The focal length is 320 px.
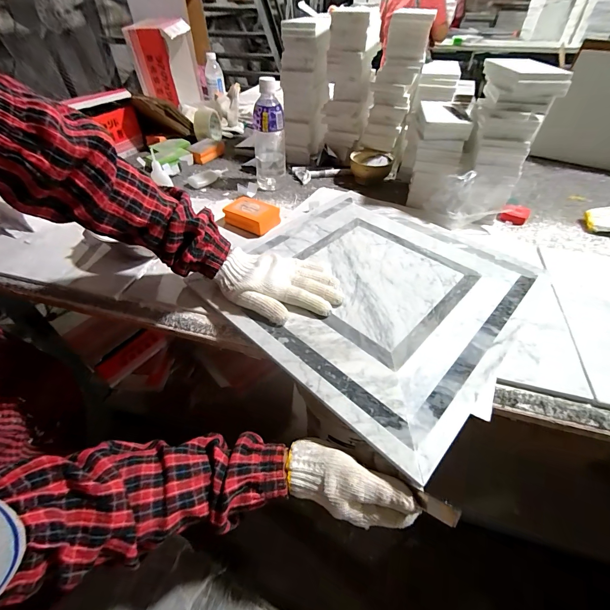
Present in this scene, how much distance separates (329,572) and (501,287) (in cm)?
96.2

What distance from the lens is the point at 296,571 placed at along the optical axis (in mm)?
917

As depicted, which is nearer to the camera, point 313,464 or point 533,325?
point 313,464

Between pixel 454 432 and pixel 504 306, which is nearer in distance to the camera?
pixel 454 432

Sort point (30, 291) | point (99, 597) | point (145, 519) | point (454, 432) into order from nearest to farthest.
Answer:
1. point (145, 519)
2. point (454, 432)
3. point (99, 597)
4. point (30, 291)

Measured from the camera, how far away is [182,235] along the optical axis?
371 millimetres

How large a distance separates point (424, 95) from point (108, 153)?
0.64 m

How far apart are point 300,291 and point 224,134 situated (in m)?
0.80

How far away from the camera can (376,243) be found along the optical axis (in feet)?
1.75

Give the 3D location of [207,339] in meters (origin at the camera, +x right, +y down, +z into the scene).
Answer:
(-0.134, 0.048, 0.435)

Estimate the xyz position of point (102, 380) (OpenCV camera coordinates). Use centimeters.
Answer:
(-59.4, 22.1, 92.7)

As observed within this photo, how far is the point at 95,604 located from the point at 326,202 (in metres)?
0.68

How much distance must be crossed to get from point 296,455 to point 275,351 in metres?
0.12

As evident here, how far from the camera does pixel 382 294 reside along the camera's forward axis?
1.462 ft

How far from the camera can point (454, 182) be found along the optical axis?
0.54m

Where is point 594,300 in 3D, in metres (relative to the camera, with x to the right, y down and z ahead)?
(0.415, -0.007, 0.453)

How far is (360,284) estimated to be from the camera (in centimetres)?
46.1

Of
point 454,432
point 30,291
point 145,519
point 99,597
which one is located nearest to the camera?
point 145,519

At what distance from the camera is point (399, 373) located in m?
0.35

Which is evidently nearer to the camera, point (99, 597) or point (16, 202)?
point (16, 202)

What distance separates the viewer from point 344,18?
1.997 feet

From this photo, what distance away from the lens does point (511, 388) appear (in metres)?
0.36

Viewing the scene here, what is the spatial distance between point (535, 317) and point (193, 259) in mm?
453
